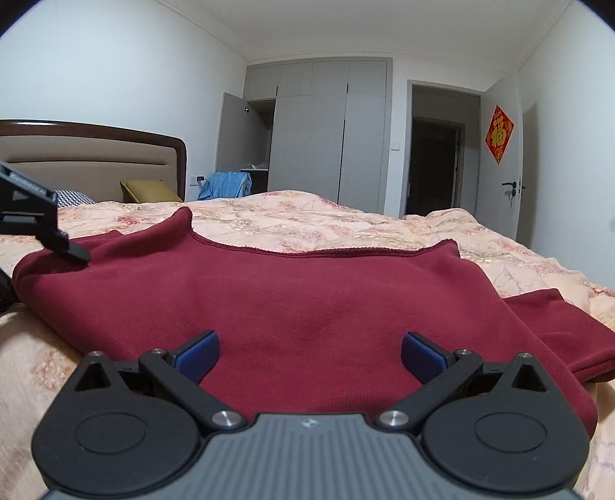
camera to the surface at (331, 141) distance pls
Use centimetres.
287
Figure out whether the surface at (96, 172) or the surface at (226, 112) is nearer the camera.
surface at (96, 172)
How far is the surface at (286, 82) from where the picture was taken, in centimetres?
288
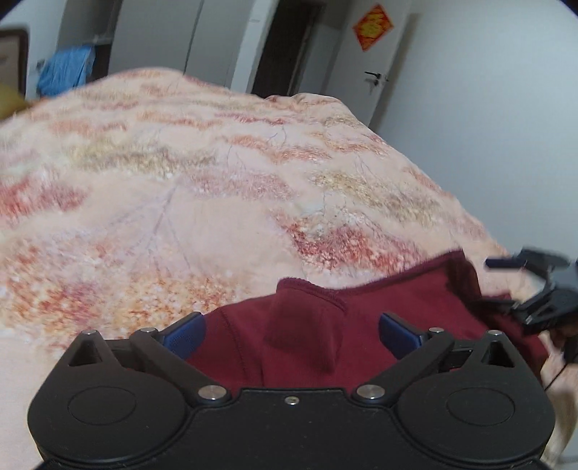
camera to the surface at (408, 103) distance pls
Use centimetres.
204
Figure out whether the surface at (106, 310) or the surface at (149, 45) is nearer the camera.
surface at (106, 310)
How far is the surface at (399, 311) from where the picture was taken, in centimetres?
28
